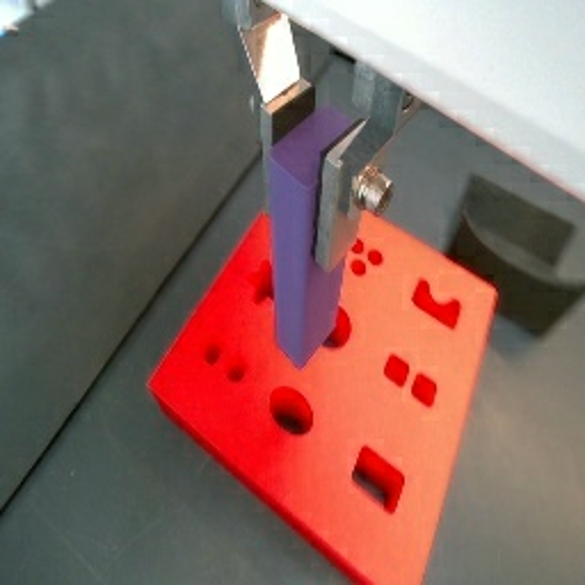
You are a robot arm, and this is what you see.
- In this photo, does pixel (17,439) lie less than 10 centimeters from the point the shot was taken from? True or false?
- false
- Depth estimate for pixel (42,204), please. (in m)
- 0.302 meters
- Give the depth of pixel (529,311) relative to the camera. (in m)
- 0.359 meters
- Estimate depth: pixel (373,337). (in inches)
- 12.2 inches
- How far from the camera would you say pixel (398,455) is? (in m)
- 0.270 meters
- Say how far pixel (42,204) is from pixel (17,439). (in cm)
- 14.8 centimeters
